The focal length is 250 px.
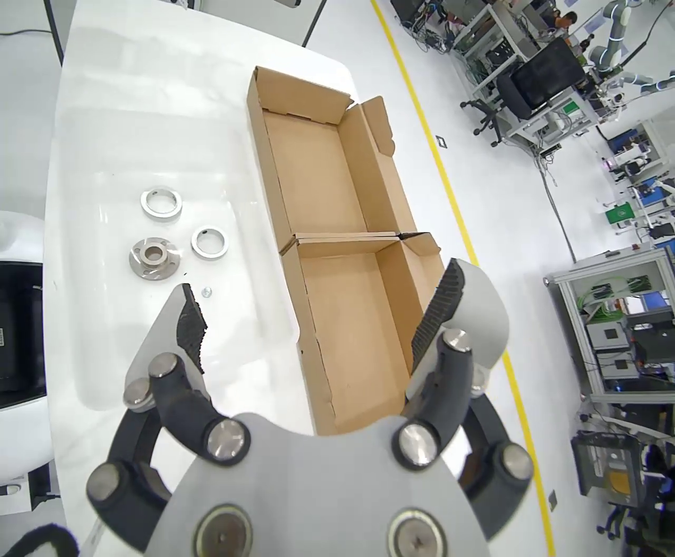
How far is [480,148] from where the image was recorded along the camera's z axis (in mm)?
2539

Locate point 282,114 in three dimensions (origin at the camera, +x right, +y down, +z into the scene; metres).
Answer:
(-0.081, -0.316, 0.506)

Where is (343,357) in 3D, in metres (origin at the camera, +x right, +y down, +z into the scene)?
(0.033, 0.144, 0.411)

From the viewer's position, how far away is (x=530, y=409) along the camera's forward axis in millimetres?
1742

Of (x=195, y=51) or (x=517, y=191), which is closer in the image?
(x=195, y=51)

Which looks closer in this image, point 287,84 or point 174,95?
point 174,95

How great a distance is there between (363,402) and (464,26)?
5.002 metres

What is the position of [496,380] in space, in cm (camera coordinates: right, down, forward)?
(120.1, 76.1, 165.2)

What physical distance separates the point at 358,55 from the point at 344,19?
0.458 metres

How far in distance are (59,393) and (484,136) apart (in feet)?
11.805

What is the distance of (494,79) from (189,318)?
4.179 meters

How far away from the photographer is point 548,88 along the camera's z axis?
7.307 feet

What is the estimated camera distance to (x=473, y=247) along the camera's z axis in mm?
1950

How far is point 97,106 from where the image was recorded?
345mm

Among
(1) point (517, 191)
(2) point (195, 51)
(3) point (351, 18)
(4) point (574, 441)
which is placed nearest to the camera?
(2) point (195, 51)

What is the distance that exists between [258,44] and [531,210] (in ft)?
10.833

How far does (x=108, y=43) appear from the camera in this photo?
14.70 inches

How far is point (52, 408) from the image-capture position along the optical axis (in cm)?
24.3

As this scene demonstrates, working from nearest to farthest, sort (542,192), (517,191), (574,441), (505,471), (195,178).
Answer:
1. (505,471)
2. (195,178)
3. (574,441)
4. (517,191)
5. (542,192)

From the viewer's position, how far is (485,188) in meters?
2.324

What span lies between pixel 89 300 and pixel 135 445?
30.6 centimetres

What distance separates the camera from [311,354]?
34.5 centimetres

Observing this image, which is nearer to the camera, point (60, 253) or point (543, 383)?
point (60, 253)
